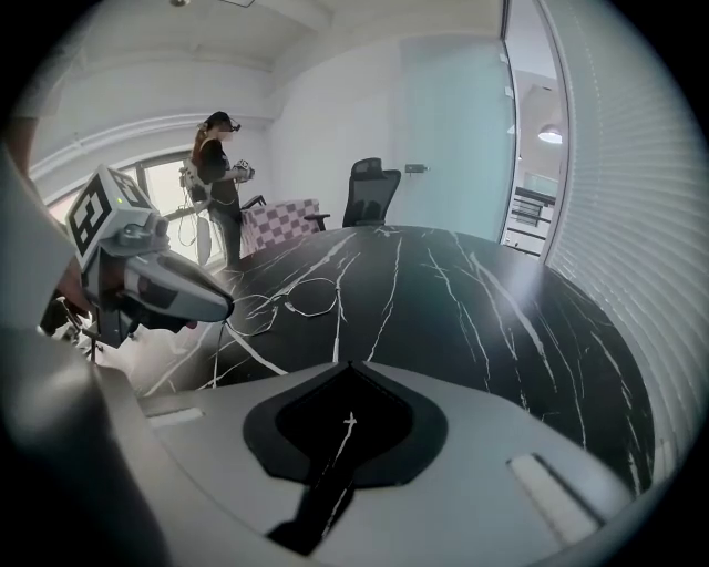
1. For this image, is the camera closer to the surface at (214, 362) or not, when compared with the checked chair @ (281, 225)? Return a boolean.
true
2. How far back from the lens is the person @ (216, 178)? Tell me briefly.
The person @ (216, 178) appears at a camera distance of 913 mm.
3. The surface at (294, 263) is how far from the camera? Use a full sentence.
Along the camera's viewing axis, the surface at (294, 263) is 335 mm out.
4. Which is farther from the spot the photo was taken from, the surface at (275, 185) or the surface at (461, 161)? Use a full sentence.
Of the surface at (275, 185) and the surface at (461, 161), the more remote from the camera is the surface at (275, 185).
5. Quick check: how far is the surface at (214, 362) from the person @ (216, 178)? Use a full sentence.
Going straight from the surface at (214, 362) to the person @ (216, 178) covers 1434 mm.
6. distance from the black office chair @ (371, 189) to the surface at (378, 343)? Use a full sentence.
The straight-line distance between the black office chair @ (371, 189) and the surface at (378, 343) is 1432 mm.
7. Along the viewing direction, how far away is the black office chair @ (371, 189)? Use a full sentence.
Relative to the camera, the black office chair @ (371, 189) sits at a depth of 1316 mm.
